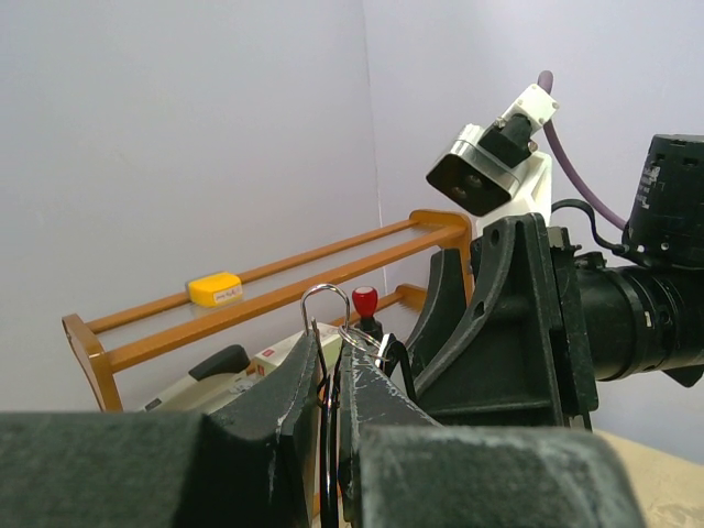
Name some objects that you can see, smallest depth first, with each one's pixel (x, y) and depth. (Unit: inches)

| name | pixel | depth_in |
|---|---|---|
| yellow box | [219, 288] | 16.0 |
| wooden rack | [429, 228] | 25.1 |

